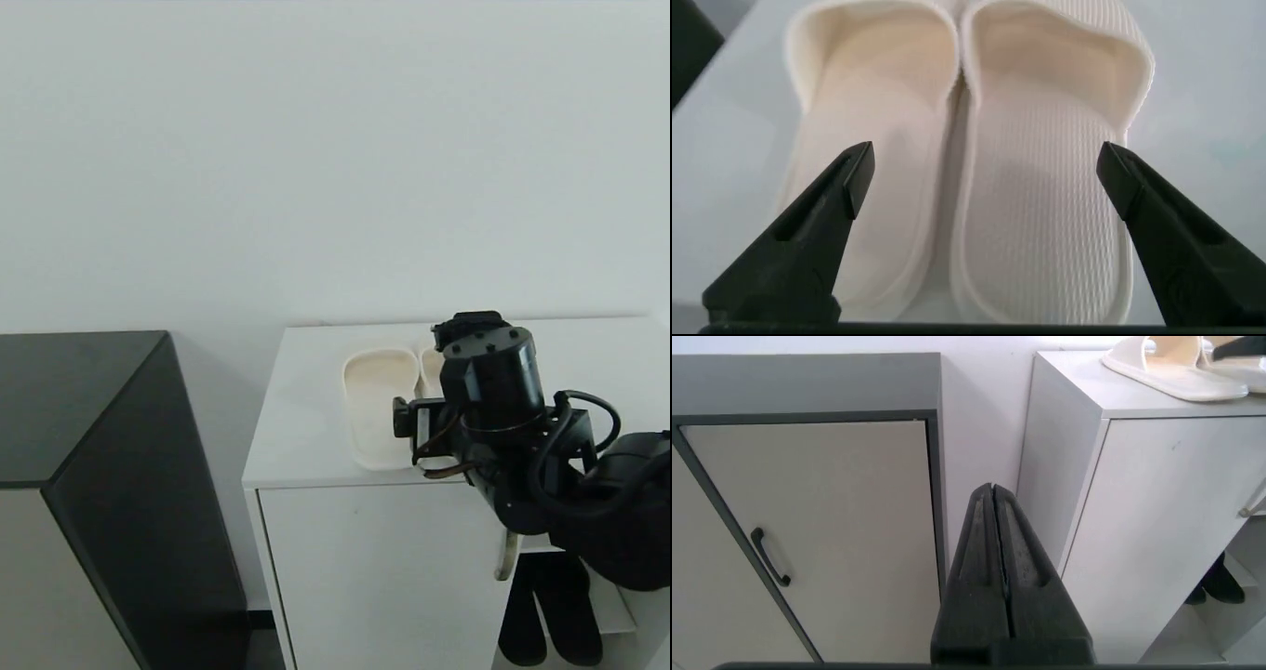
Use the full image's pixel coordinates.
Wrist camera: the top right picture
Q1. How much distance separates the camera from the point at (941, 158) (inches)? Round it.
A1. 8 inches

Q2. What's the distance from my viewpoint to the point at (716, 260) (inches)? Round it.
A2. 7 inches

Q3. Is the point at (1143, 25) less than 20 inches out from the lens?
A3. Yes

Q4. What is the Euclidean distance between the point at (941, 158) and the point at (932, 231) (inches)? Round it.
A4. 2 inches

